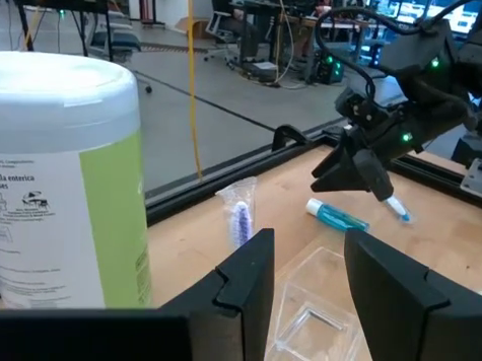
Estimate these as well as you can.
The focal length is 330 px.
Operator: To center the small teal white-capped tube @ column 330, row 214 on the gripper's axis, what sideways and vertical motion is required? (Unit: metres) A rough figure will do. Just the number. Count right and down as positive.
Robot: (0.06, 0.14)
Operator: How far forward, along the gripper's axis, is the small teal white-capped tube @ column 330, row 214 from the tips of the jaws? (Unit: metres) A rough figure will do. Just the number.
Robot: 0.32
